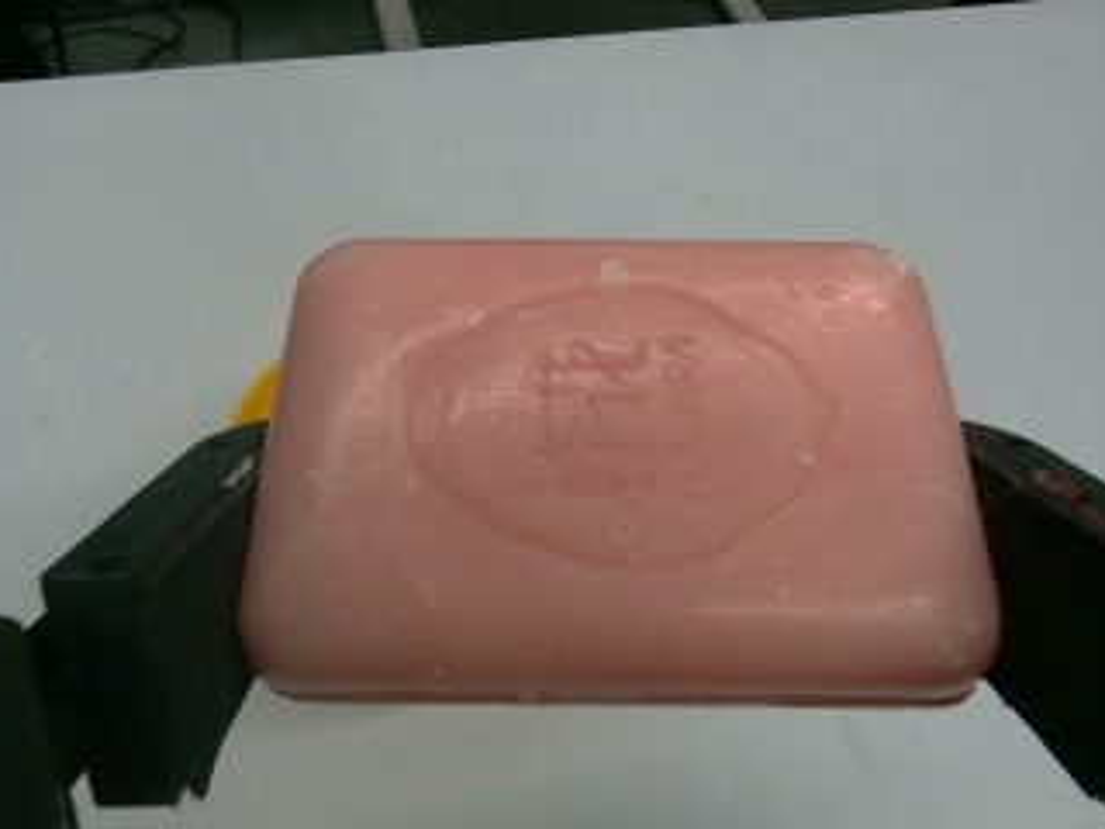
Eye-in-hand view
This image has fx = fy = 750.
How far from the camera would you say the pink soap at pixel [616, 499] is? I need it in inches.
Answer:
Approximately 2.9in.
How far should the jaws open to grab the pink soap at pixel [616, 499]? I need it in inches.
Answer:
That'd be about 1.9in.
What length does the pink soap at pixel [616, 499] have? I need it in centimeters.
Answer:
Estimated 7.2cm.
